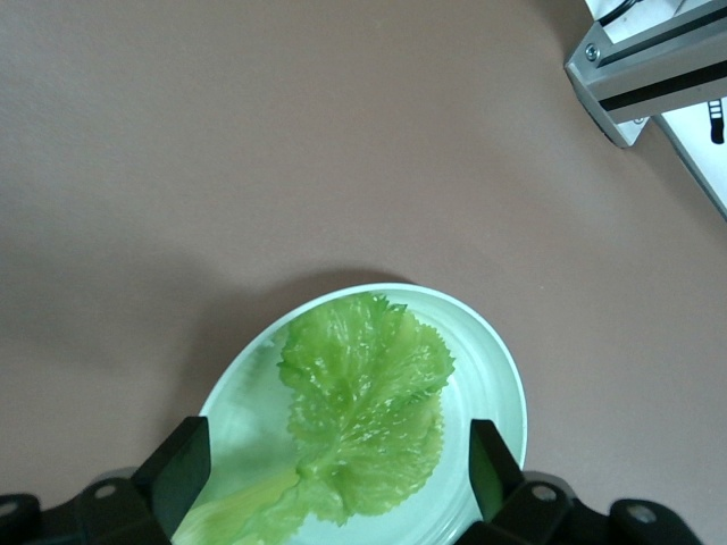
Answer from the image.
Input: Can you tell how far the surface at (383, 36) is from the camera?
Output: 0.239 m.
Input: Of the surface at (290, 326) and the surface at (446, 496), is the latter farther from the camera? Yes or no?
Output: Yes.
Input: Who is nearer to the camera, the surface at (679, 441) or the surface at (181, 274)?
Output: The surface at (181, 274).
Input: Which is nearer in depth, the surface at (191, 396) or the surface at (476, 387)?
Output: The surface at (191, 396).
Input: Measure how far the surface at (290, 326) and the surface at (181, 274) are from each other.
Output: 0.058 m.
